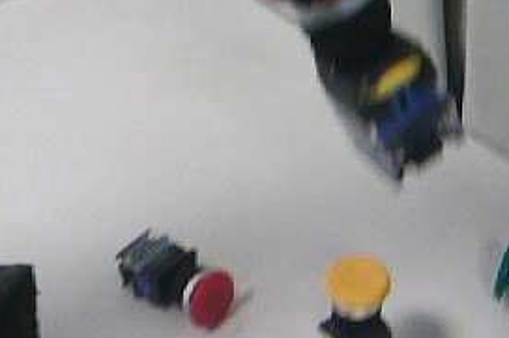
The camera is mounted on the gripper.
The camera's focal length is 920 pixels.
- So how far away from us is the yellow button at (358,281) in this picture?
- 52.1 centimeters.
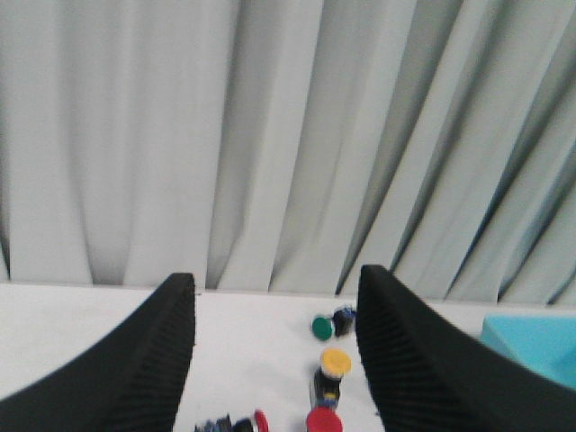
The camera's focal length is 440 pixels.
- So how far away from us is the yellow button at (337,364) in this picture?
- 53.2 centimeters.
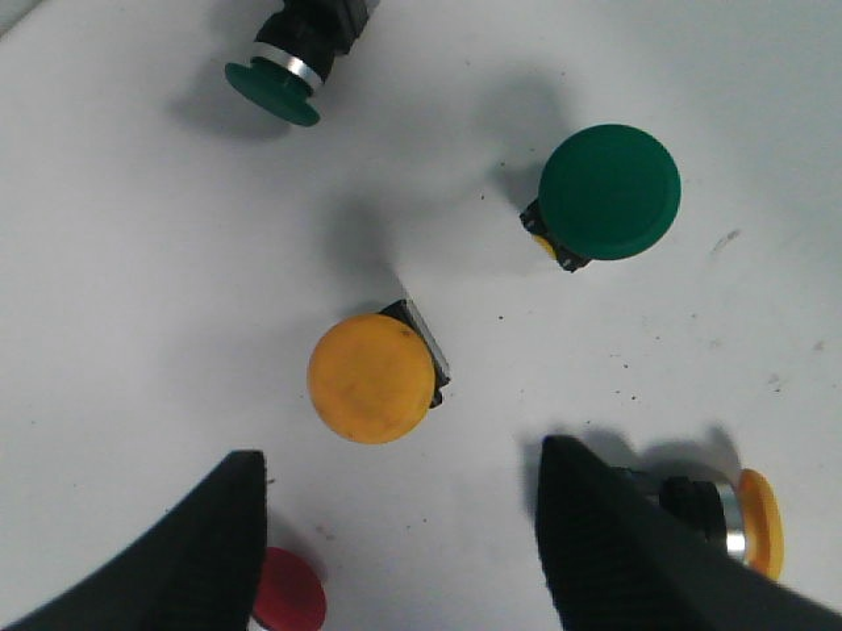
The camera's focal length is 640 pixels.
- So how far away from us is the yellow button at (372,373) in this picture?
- 18.9 centimeters.
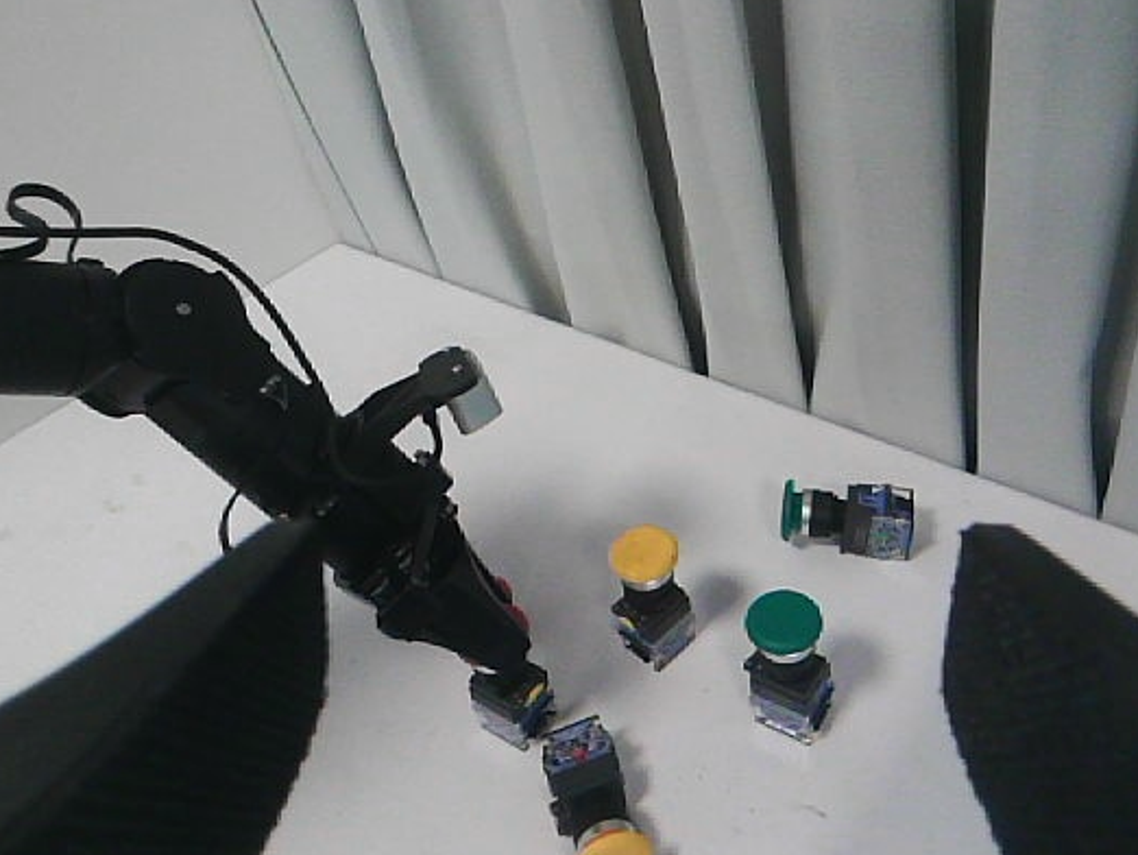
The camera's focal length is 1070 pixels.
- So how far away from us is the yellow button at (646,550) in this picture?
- 57.2 centimeters.
